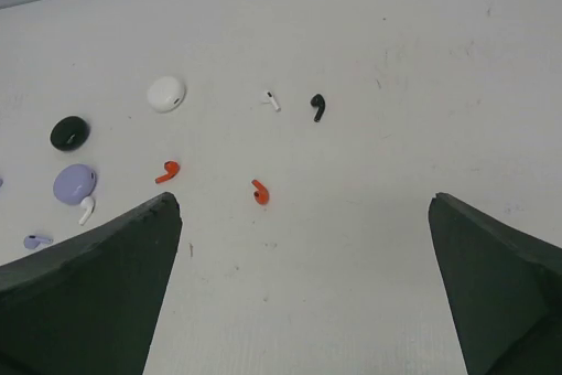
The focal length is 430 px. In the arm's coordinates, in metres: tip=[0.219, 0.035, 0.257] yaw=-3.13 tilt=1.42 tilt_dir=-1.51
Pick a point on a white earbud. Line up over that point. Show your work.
White earbud: at (88, 202)
Going straight down, the gripper lands at: (386, 315)
Error right in the image ≈ -0.327 m
Error up in the image ≈ 0.134 m
Image right, in the arm's axes = (cos(yaw), sin(yaw)) = (cos(-3.13), sin(-3.13)) = (-1.000, -0.012)
Image up, in the arm's axes = (-sin(yaw), cos(yaw)) = (0.012, -1.000)
Move = error right × image right + error up × image up = -0.327 × (-1.000, -0.012) + 0.134 × (0.012, -1.000) = (0.329, -0.130) m
Goal = tip + move = (0.219, 0.035) + (0.329, -0.130) = (0.548, -0.095) m
Distance to move = √(0.329² + (-0.130)²) = 0.354 m
Lined up already (within 0.02 m)? 0.354 ≥ 0.02, so no
